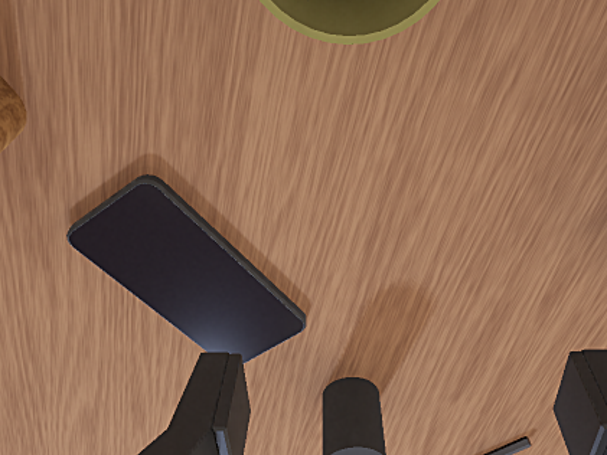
Of the cylinder at pixel (352, 432) and the surface at (110, 222), the one nearer the lens is the surface at (110, 222).
As far as I can tell, the phone at pixel (185, 269) is 13.5 inches from the camera.
The distance separating the surface at (267, 304) and the phone at pixel (185, 269) is roughly 2.2 inches.
distance from the surface at (105, 323) to the cylinder at pixel (352, 432) is roughly 7.0 inches
Between the surface at (495, 268) and the surface at (270, 42), the lens is nearest to the surface at (270, 42).
